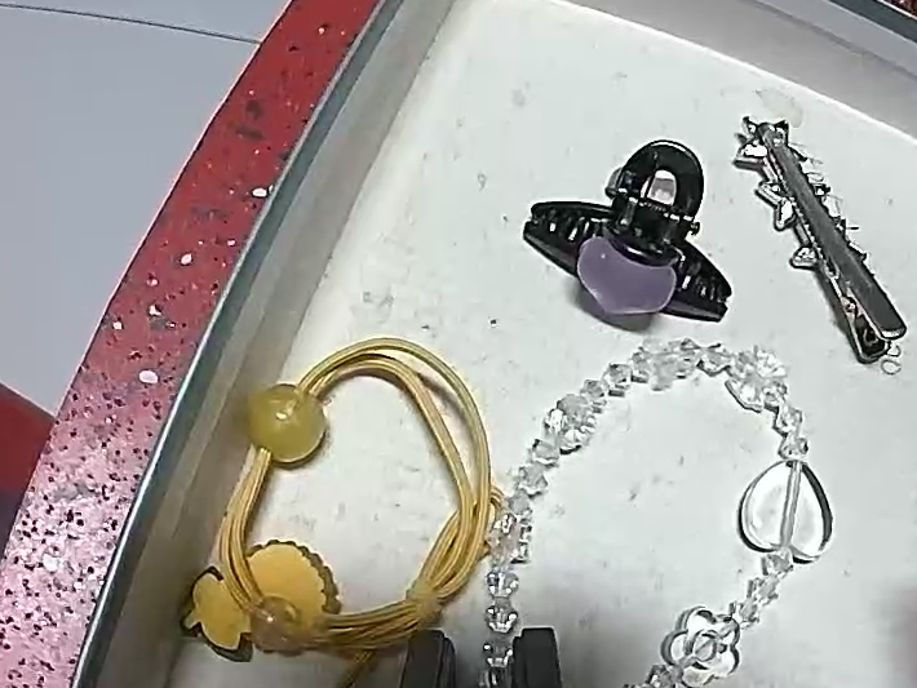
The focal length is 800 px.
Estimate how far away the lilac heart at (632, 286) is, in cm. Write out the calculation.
True span ≈ 1.9 cm
Opposite edges: (577, 262), (668, 302)
Span in pixels = sqrt((668 - 577)^2 + (302 - 262)^2) = 99 px
Distance from the camera = focal length * true span / span in pixels = 800 * 1.9 / 99 = 15.4 cm
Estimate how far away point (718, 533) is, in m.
0.143
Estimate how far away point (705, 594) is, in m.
0.139
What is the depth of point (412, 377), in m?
0.143
